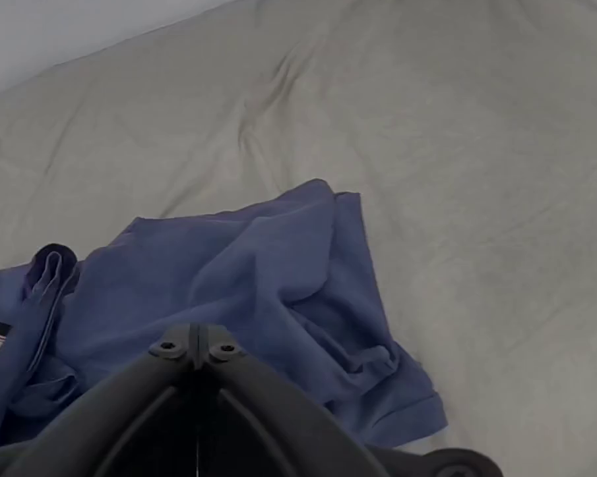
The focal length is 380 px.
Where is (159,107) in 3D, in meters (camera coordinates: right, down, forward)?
(-0.189, -0.180, 0.470)

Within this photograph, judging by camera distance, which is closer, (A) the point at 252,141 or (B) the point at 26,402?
(B) the point at 26,402

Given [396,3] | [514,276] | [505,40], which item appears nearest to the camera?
[514,276]

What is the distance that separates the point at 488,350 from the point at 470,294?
0.122 ft

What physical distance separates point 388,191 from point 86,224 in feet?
0.907

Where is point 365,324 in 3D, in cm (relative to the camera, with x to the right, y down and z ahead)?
(3.4, 4.2, 18.4)

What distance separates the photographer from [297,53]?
0.476 metres

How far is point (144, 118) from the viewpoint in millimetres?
455

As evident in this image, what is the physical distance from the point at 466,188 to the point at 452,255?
64mm

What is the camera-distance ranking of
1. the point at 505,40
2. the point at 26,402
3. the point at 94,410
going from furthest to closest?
the point at 505,40
the point at 26,402
the point at 94,410

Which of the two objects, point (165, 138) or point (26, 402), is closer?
point (26, 402)

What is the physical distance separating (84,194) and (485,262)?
1.242 feet

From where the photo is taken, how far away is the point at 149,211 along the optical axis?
0.321 m

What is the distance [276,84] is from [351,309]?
1.071 ft

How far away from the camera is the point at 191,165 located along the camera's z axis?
350 mm

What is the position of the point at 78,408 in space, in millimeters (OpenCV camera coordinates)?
(-41, 37, 62)

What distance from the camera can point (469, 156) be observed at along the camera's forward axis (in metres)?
0.296

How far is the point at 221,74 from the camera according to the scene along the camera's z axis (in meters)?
0.504

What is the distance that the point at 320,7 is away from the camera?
2.097 feet

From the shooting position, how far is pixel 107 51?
2.764 ft

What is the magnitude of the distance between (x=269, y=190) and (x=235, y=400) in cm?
24.7

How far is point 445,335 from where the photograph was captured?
0.208 m
